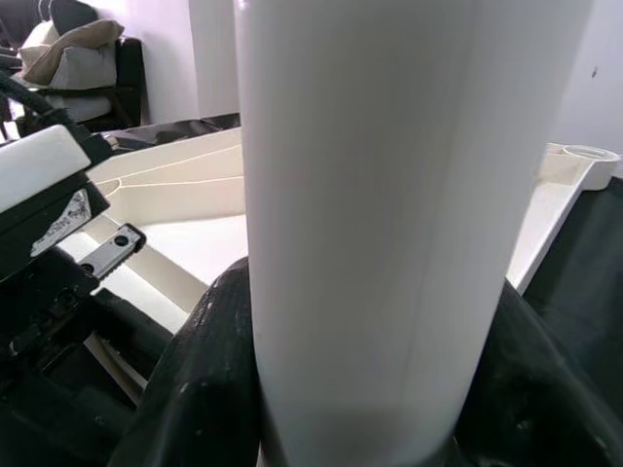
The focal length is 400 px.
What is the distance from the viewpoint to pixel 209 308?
0.210 ft

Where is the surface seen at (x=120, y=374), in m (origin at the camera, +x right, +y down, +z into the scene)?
(-0.085, 0.065, 0.176)

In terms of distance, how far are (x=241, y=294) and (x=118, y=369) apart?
143mm

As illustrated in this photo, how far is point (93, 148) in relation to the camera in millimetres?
108

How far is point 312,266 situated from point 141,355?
141 mm

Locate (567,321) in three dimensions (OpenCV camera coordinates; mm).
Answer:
(169, 62, 260)

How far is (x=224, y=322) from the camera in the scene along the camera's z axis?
0.199 ft

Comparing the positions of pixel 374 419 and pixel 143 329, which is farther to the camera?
pixel 143 329

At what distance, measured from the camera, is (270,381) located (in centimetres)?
5.9

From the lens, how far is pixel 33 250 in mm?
103

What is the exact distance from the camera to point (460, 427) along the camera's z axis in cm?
6.2

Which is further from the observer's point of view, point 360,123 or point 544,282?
point 544,282

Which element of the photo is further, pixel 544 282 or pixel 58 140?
pixel 544 282

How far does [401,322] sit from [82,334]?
15.9 centimetres

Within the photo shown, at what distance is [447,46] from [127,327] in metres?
0.166

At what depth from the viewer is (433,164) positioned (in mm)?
51

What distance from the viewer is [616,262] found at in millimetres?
341
